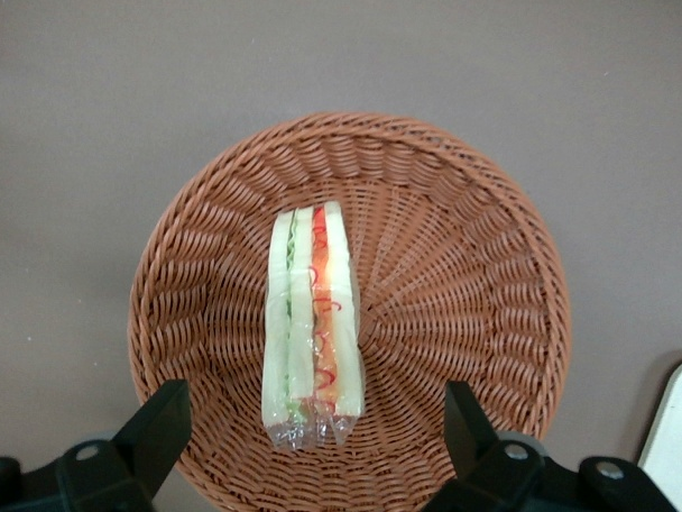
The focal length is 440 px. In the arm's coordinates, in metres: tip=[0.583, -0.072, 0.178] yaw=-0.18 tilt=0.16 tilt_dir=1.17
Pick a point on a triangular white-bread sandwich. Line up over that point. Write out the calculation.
Triangular white-bread sandwich: pixel (310, 322)
Going straight down, the gripper lands at: (324, 346)
Offset right in the picture ≈ -0.008 m
Offset up in the picture ≈ 0.011 m
Picture right, in the arm's axes = (cos(yaw), sin(yaw)) = (cos(-0.18), sin(-0.18)) = (0.984, -0.179)
Picture up, in the arm's axes = (-sin(yaw), cos(yaw)) = (0.179, 0.984)
Move = offset right × picture right + offset up × picture up = -0.008 × (0.984, -0.179) + 0.011 × (0.179, 0.984) = (-0.006, 0.012) m
Target = tip + move = (0.583, -0.072) + (-0.006, 0.012) = (0.577, -0.060) m
Distance to move = √((-0.006)² + 0.012²) = 0.013 m
Lined up before the move (within 0.02 m)? 0.013 < 0.02, so yes
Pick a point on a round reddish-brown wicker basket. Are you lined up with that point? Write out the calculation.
Round reddish-brown wicker basket: pixel (463, 265)
Going straight down, the gripper lands at: (324, 346)
Offset right in the picture ≈ 0.103 m
Offset up in the picture ≈ 0.037 m
Picture right, in the arm's axes = (cos(yaw), sin(yaw)) = (cos(-0.18), sin(-0.18)) = (0.984, -0.179)
Picture up, in the arm's axes = (-sin(yaw), cos(yaw)) = (0.179, 0.984)
Move = offset right × picture right + offset up × picture up = 0.103 × (0.984, -0.179) + 0.037 × (0.179, 0.984) = (0.108, 0.018) m
Target = tip + move = (0.583, -0.072) + (0.108, 0.018) = (0.691, -0.054) m
Distance to move = √(0.108² + 0.018²) = 0.109 m
Lined up (within 0.02 m)? 0.109 ≥ 0.02, so no
